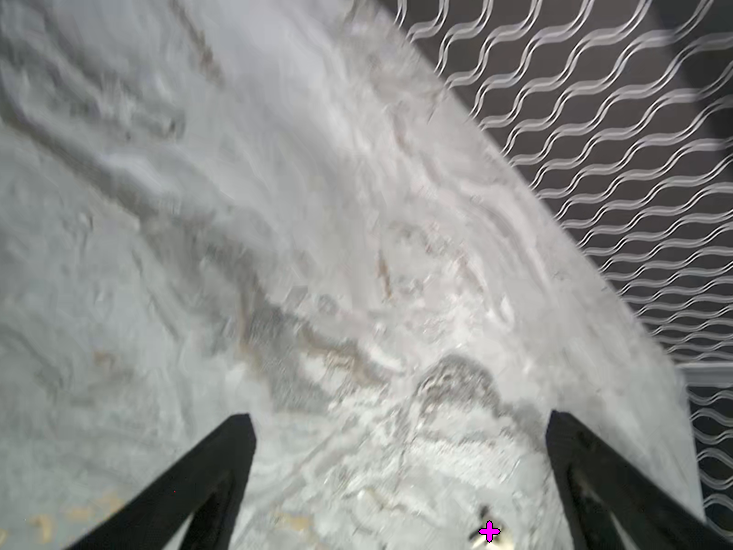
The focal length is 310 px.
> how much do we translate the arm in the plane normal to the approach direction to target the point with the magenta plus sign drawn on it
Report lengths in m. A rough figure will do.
0.08 right; 0.25 down
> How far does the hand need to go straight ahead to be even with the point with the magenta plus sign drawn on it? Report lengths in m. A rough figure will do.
0.09
